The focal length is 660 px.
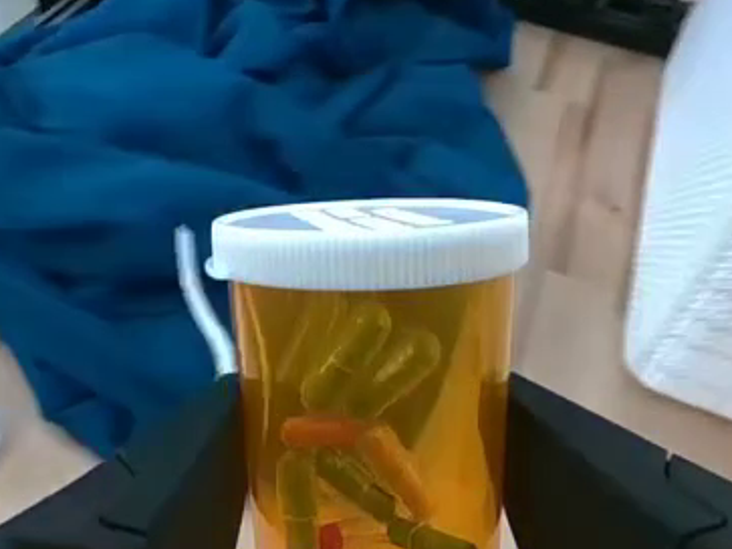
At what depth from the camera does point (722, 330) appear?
12.15 inches

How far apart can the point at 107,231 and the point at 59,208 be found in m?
0.02

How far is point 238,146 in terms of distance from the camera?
332 millimetres

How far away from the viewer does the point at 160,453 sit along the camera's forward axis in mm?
73

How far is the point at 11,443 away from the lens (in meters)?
0.30

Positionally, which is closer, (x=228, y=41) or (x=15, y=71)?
(x=15, y=71)

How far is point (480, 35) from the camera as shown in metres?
0.53

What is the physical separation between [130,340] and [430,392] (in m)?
0.23

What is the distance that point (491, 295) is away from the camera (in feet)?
0.30

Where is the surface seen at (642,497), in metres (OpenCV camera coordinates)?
(0.027, 0.022, 0.066)

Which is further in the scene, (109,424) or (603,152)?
(603,152)

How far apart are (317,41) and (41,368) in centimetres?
27.4

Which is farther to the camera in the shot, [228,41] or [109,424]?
[228,41]

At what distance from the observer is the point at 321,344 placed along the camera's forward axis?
3.37 inches

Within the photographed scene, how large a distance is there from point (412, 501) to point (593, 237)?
0.38 m

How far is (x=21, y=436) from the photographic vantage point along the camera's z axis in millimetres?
307

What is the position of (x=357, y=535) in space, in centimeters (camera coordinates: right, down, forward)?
(-0.1, 3.7, 9.2)
